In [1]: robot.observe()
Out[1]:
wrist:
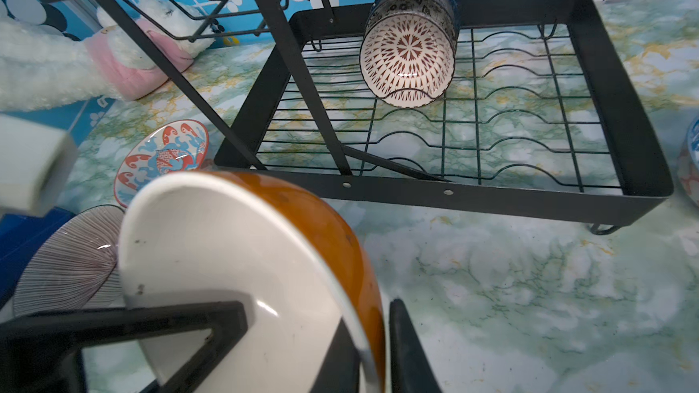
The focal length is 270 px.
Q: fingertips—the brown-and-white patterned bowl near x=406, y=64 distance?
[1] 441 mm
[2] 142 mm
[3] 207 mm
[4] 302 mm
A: [4]
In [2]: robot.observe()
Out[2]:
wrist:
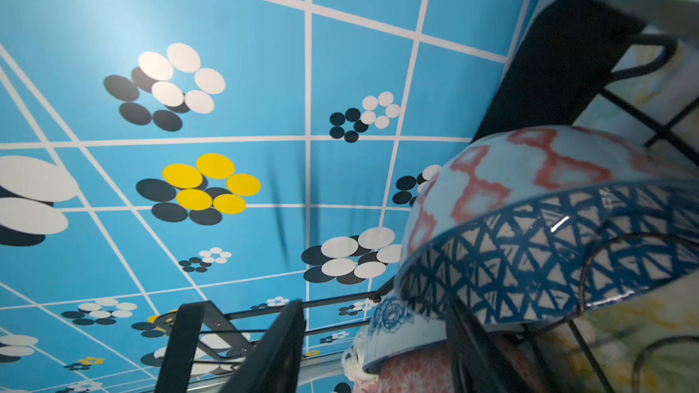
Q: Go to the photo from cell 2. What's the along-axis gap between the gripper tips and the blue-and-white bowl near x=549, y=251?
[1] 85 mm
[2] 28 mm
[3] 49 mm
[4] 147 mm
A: [3]
